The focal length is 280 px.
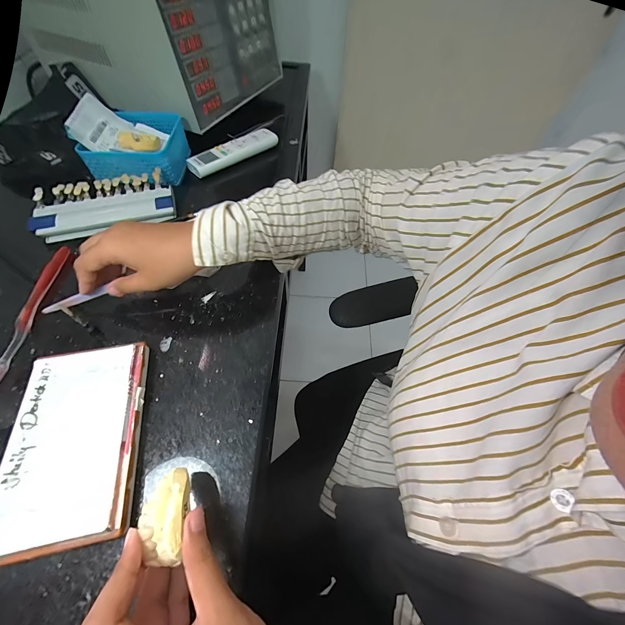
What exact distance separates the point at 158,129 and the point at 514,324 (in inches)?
23.32

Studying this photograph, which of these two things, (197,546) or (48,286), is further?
(48,286)

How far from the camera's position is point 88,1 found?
0.409 metres

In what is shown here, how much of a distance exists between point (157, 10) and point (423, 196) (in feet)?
1.482

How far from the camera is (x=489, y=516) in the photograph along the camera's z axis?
16.4 centimetres

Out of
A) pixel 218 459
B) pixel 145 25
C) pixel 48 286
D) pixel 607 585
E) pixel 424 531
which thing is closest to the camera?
pixel 607 585

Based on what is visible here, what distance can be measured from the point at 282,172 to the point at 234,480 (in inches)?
22.17

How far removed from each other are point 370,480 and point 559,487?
22.0 cm

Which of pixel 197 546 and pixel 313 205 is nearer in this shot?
pixel 197 546

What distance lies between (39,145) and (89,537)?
534 mm

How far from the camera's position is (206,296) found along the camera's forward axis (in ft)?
1.058

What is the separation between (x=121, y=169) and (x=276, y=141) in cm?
27.4

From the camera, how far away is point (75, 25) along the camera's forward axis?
443 millimetres

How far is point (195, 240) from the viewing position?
24.9cm

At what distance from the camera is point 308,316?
4.324 ft

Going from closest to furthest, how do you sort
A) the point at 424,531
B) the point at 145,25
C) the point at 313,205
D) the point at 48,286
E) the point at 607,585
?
1. the point at 607,585
2. the point at 424,531
3. the point at 313,205
4. the point at 48,286
5. the point at 145,25

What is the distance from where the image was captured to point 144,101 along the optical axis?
50.9 cm

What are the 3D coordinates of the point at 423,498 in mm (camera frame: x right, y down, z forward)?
(83, 138, 206)

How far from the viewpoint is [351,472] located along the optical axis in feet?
1.186

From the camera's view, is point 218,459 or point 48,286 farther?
point 48,286

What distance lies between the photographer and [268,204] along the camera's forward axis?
27.8 cm

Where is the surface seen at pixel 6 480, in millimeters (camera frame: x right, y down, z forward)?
(-225, 124, 204)

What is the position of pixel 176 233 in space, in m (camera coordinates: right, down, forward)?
(-0.123, -0.072, 0.252)
